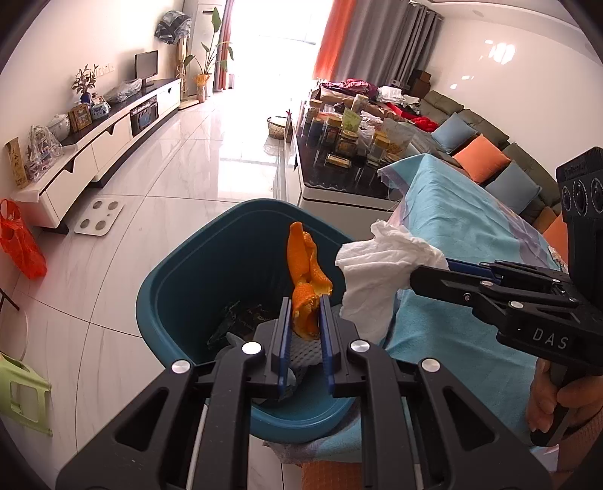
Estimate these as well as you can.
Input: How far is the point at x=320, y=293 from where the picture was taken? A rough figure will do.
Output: ~12 cm
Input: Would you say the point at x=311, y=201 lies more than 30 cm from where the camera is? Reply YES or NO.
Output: YES
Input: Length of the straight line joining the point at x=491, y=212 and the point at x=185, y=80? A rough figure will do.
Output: ~318 cm
